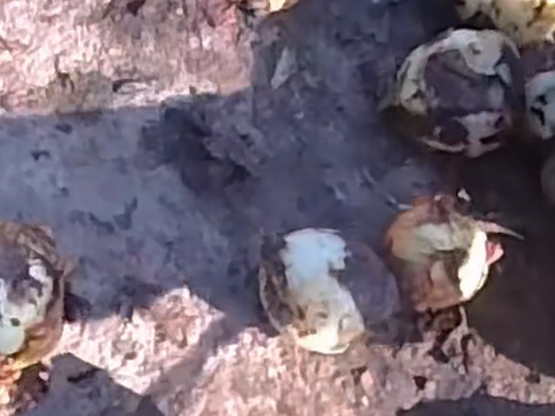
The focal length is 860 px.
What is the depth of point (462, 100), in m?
0.45
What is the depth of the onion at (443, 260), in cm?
43.7
